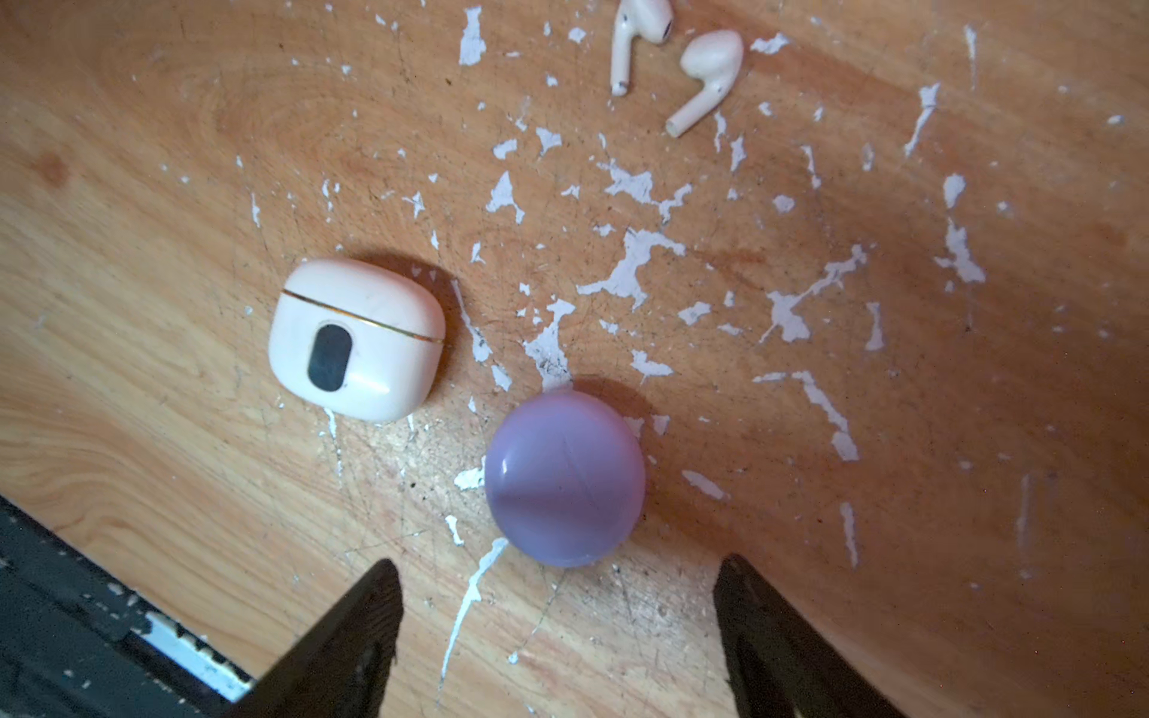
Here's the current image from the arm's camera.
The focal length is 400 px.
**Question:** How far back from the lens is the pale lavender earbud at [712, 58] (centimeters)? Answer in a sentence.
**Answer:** In camera coordinates, the pale lavender earbud at [712, 58] has a depth of 12.4 cm.

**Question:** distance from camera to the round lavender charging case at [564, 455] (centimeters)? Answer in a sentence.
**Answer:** The round lavender charging case at [564, 455] appears at a camera distance of 11.9 cm.

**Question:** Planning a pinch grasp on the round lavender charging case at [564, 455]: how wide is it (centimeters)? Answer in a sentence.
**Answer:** The physical width of the round lavender charging case at [564, 455] comes out to 4.9 cm.

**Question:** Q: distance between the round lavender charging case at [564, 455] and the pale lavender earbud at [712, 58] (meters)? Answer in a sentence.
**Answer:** Measured in 3D, the distance from the round lavender charging case at [564, 455] to the pale lavender earbud at [712, 58] is 0.123 m.

